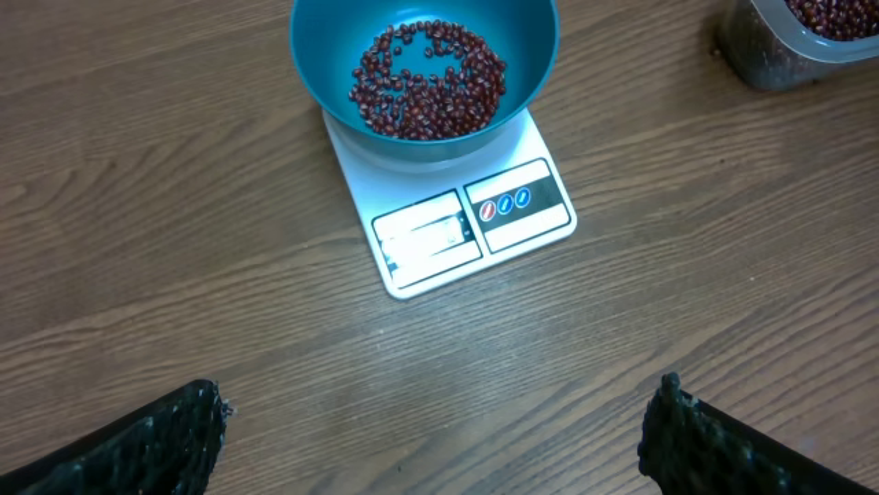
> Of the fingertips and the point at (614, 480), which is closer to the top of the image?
The fingertips
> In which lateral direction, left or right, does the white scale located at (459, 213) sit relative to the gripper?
right
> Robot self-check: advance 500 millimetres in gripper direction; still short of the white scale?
No
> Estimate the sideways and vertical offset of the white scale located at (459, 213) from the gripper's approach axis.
Right by 13 millimetres, then down by 50 millimetres
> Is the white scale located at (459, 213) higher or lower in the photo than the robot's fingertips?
Higher
